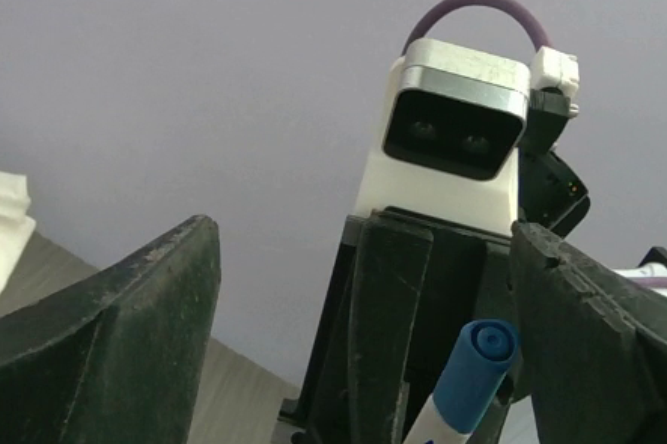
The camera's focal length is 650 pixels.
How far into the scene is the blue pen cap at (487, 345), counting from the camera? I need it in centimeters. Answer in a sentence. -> The blue pen cap at (487, 345) appears at a camera distance of 14.2 centimeters.
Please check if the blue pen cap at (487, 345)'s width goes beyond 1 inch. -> no
